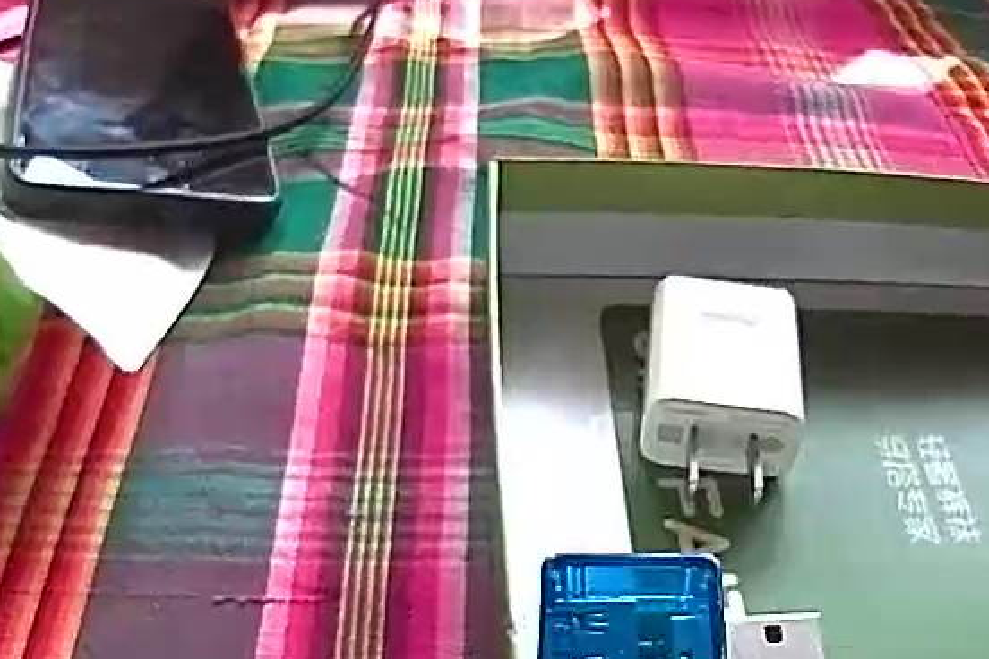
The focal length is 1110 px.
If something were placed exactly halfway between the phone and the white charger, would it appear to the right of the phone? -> yes
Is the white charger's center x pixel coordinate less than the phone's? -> no
